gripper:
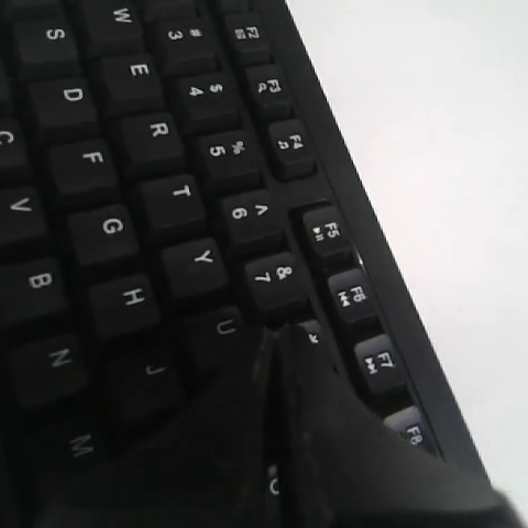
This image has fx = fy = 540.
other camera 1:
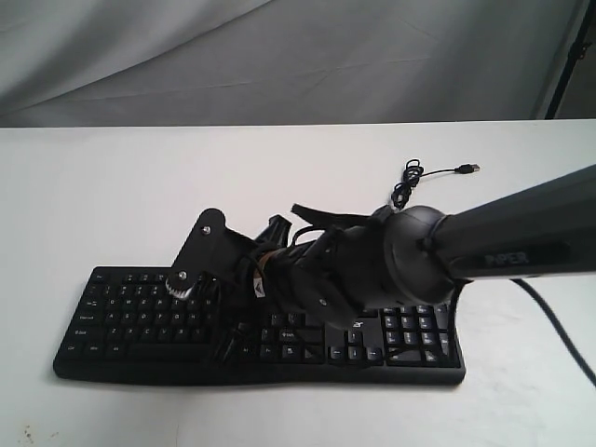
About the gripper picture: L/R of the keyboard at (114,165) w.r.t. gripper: left
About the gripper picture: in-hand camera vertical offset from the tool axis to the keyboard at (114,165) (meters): up: 0.04
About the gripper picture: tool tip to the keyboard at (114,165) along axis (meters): 0.04
